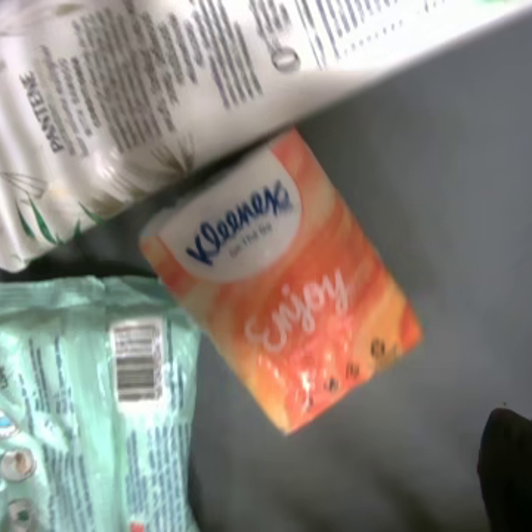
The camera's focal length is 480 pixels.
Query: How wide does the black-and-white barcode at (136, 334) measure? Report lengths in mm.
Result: 15 millimeters
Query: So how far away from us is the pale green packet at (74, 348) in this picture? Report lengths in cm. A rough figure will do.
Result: 15 centimeters
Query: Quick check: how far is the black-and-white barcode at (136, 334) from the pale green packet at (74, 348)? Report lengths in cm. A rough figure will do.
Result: 2 centimeters
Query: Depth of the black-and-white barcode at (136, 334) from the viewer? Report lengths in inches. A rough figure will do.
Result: 6 inches
